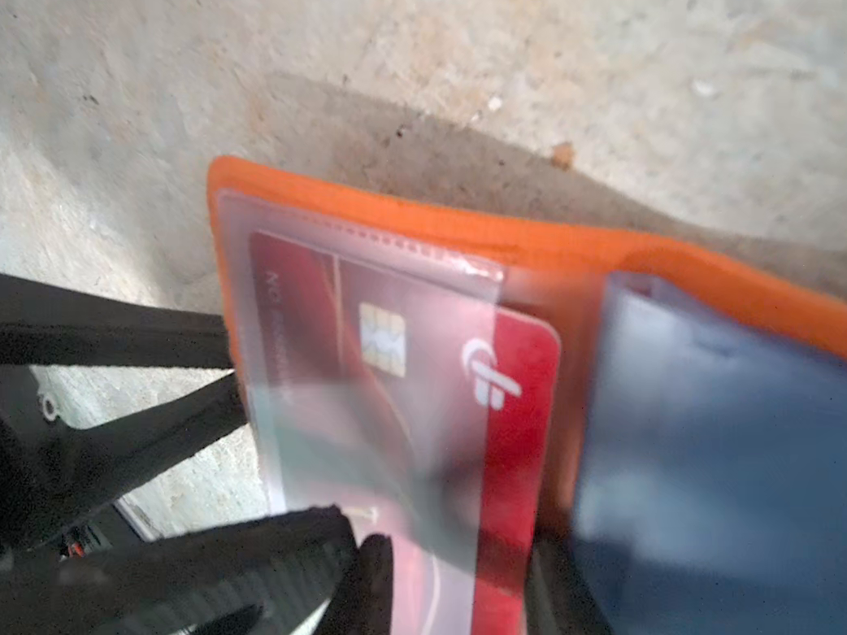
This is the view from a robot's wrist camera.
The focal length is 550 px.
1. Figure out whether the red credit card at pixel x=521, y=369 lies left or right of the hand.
Confirmed: right.
